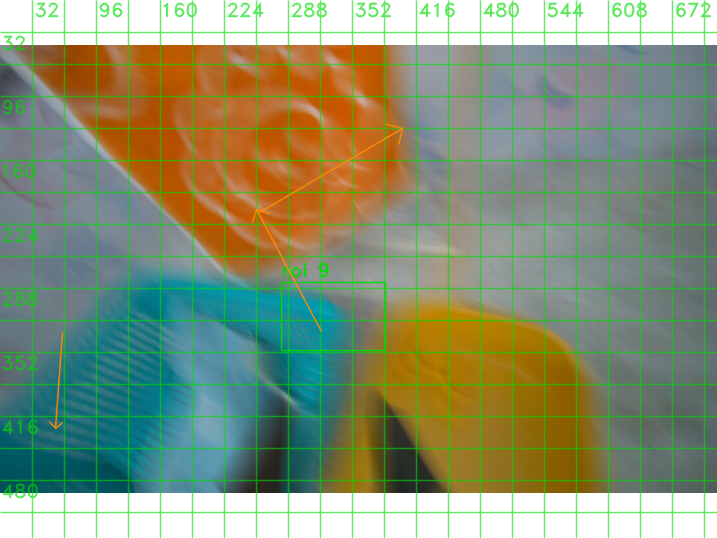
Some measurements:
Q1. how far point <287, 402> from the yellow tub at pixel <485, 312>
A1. Approximately 229 millimeters.

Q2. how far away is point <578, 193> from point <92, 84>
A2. Around 567 millimeters.

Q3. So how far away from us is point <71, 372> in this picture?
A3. The depth is 317 millimeters.

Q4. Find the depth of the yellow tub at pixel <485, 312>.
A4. About 245 millimeters from the camera.

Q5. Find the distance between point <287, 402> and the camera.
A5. Somewhere near 79 millimeters.

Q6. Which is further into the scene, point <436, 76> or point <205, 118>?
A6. Point <436, 76> is further away.

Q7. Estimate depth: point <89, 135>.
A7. About 178 millimeters from the camera.

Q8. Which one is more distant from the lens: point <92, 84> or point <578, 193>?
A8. It would be point <578, 193>.

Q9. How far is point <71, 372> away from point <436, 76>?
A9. Around 695 millimeters, point to point.

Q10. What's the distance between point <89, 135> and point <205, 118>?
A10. Just about 78 millimeters.

